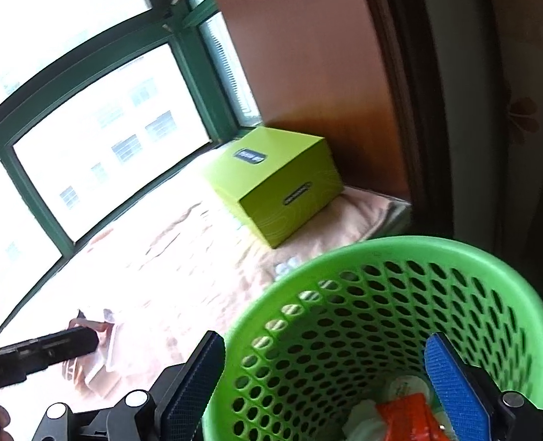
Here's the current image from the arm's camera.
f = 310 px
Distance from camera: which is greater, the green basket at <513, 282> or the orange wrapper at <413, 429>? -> The orange wrapper.
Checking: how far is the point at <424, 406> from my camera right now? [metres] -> ~0.278 metres.
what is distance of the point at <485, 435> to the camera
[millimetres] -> ~49 millimetres.
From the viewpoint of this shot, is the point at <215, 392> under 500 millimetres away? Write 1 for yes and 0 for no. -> 1
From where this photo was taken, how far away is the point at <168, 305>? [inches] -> ~16.0 inches.
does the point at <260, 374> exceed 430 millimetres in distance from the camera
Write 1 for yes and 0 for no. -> 0
